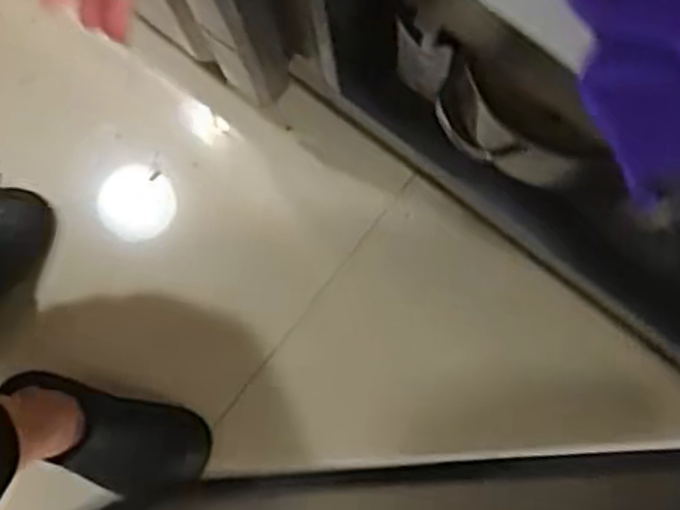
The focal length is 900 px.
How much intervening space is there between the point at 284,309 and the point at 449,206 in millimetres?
257

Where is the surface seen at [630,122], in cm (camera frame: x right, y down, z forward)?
(12.3, -5.6, 36.9)

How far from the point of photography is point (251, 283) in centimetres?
120.0

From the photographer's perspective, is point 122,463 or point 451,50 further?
point 122,463

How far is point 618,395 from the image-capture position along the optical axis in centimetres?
116.0

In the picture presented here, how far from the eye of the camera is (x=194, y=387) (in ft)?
3.83

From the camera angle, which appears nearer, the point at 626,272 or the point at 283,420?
the point at 626,272

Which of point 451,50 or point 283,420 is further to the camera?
point 283,420

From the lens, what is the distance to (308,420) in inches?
45.89

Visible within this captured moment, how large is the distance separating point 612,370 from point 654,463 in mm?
229

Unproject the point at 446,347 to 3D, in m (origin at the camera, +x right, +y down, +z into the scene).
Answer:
(0.141, 0.119, 1.181)

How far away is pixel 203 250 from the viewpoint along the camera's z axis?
1.20 metres

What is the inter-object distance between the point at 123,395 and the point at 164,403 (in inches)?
2.00

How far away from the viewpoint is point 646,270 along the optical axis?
3.225 ft

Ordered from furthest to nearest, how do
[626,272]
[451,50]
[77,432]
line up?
[77,432], [626,272], [451,50]

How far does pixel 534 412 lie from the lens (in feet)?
3.81

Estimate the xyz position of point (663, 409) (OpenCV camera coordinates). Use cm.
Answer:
(41.8, 19.9, 114.9)

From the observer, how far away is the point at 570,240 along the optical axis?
986 millimetres

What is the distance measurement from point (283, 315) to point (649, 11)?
2.917 feet

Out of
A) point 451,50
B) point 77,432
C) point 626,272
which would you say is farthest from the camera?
point 77,432

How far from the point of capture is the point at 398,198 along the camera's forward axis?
118.6 cm

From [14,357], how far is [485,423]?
592mm

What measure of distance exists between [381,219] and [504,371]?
0.26 m
